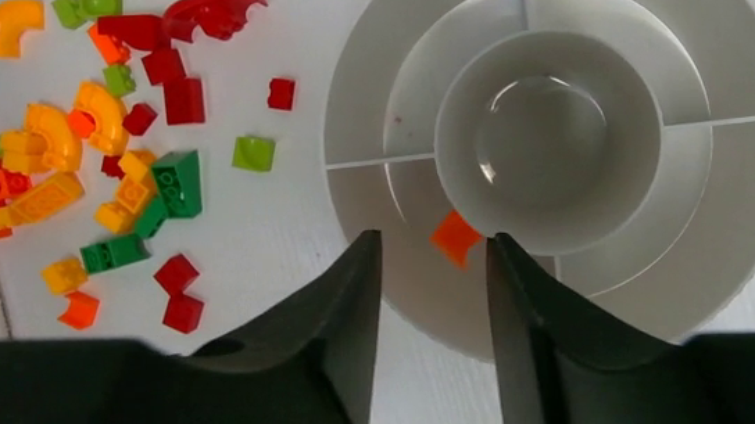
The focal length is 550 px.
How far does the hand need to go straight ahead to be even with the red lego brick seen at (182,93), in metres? 0.13 m.
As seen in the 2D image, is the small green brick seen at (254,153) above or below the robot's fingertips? Above.
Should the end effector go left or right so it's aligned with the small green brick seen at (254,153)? Left.
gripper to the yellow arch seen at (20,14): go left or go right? Left.
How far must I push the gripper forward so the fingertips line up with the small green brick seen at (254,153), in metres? 0.11 m.
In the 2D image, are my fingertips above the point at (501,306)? Yes.
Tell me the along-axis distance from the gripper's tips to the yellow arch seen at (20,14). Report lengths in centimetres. 18 cm.
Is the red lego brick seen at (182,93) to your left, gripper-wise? Yes.
